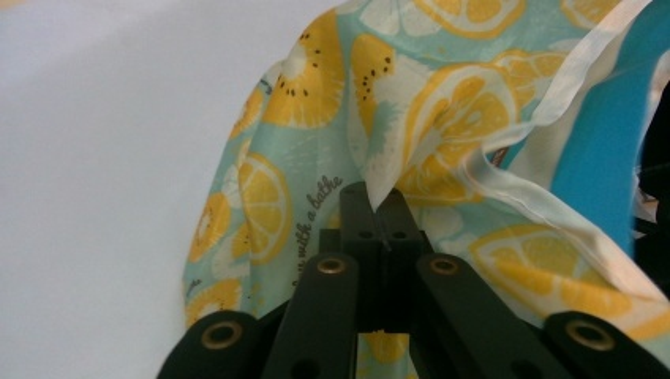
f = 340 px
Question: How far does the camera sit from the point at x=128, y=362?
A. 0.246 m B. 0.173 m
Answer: A.

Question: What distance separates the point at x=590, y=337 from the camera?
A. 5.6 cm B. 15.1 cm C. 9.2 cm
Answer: A.

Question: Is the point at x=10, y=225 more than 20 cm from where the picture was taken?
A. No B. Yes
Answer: B.

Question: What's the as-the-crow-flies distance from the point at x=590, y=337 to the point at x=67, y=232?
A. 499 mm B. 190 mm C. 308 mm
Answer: C.

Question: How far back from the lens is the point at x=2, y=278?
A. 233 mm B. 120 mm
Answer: A.

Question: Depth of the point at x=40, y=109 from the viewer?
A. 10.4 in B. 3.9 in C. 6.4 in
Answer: A.

